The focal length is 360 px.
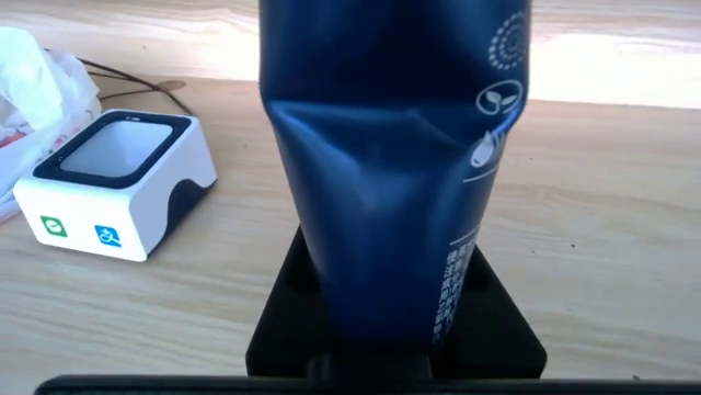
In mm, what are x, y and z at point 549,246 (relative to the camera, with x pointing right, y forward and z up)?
(161, 288, -41)

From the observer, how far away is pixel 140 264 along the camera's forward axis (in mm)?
271

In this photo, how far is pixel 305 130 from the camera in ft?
0.168

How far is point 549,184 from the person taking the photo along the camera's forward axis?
357 mm

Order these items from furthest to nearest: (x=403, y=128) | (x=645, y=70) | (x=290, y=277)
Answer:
(x=645, y=70) → (x=290, y=277) → (x=403, y=128)

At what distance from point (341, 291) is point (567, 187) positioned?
36.2 cm

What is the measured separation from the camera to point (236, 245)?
28.9 centimetres

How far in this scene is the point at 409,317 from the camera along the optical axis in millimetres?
64

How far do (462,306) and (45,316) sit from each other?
0.925 ft

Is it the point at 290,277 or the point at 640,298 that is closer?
the point at 290,277

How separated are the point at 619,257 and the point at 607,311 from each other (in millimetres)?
61

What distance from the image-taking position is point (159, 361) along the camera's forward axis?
211mm

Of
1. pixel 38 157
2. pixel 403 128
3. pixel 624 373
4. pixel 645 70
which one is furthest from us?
pixel 645 70

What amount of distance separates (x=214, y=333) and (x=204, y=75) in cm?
46.7

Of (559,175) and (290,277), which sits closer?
(290,277)

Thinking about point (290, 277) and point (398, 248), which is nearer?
point (398, 248)

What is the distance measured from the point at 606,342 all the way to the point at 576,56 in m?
0.357

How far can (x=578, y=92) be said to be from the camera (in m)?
0.461

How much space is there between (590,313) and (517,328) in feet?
0.715

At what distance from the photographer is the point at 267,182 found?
0.361 meters

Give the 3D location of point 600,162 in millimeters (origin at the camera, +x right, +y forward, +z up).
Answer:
(270, 384, 35)

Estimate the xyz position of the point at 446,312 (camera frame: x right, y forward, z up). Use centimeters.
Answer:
(1.8, 6.6, -2.2)

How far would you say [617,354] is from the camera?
0.710 feet
